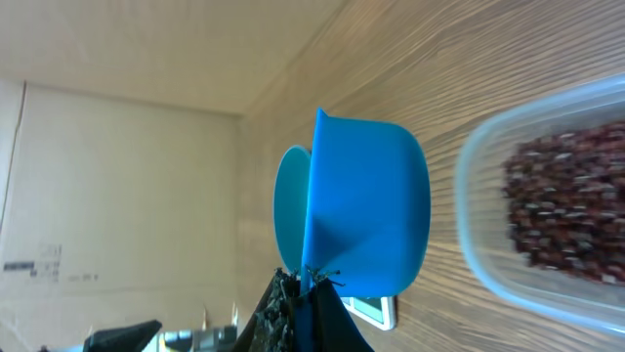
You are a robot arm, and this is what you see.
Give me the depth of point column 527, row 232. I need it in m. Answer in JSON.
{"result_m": 0.205}
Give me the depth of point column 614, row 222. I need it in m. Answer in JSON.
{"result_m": 0.170}
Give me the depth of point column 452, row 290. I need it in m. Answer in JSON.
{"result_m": 0.303}
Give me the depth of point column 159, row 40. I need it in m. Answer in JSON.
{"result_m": 0.650}
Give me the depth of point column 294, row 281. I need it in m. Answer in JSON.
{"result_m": 0.083}
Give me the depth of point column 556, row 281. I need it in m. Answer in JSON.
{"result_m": 0.224}
